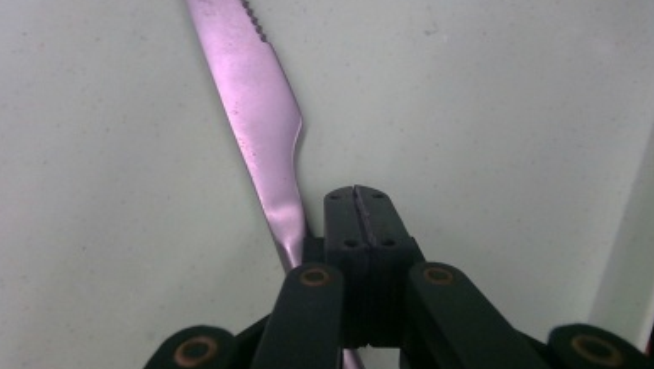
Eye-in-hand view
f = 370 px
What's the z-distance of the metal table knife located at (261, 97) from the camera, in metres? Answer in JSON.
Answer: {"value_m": 0.117}
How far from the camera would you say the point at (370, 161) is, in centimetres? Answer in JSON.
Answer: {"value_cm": 11.8}
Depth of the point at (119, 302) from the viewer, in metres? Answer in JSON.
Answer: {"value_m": 0.106}
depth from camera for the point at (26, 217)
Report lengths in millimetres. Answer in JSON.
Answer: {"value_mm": 107}
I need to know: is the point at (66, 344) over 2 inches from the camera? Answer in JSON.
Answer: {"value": true}
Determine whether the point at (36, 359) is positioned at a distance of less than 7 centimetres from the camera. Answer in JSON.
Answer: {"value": false}
